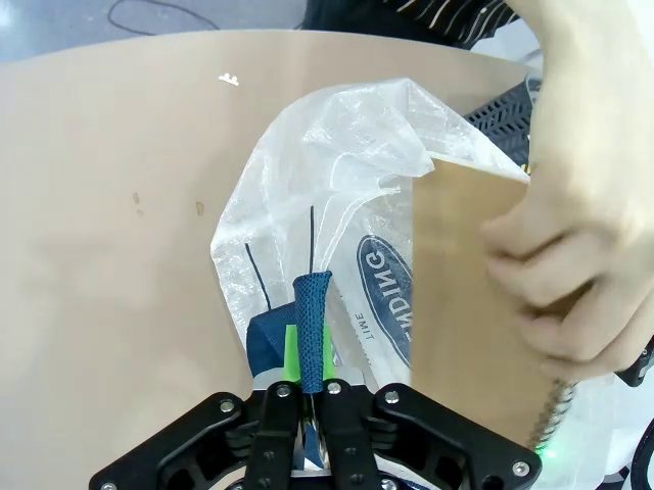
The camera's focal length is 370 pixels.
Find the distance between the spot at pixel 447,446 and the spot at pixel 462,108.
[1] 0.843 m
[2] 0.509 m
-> [2] 0.509 m
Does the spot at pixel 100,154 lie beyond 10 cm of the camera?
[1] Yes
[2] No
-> [1] Yes
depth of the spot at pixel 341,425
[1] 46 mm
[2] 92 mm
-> [2] 92 mm
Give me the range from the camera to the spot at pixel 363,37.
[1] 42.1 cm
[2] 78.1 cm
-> [1] 42.1 cm
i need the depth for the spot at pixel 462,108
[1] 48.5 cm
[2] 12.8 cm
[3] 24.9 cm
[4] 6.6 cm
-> [1] 48.5 cm
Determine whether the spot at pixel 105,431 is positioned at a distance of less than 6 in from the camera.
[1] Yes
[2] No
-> [2] No
